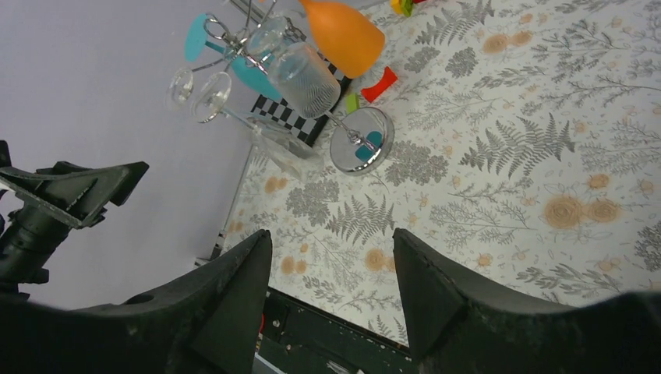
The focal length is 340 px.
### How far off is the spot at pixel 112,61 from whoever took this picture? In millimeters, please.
753

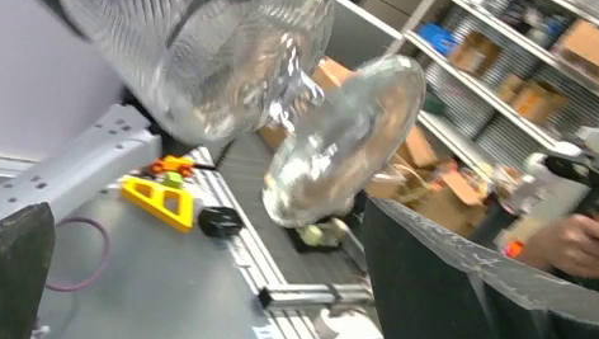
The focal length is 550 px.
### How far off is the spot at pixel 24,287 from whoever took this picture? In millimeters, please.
120

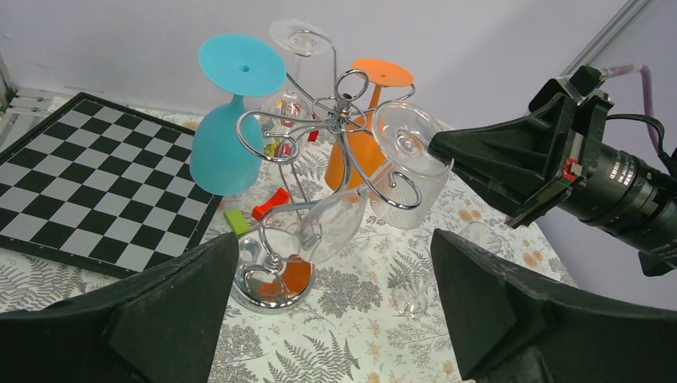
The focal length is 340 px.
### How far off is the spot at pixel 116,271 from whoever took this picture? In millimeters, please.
449

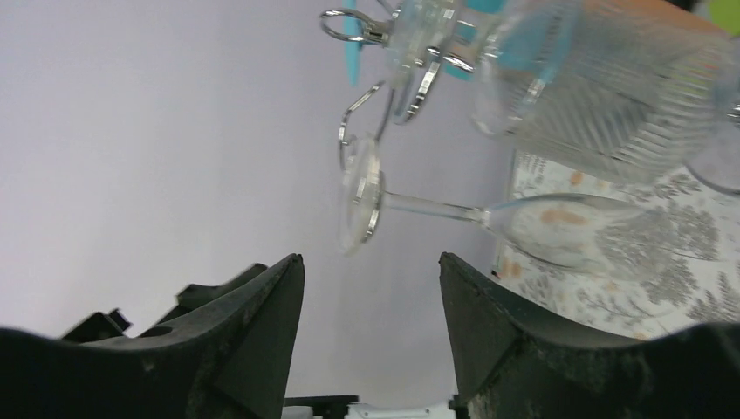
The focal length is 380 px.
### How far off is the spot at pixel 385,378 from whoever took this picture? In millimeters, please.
802

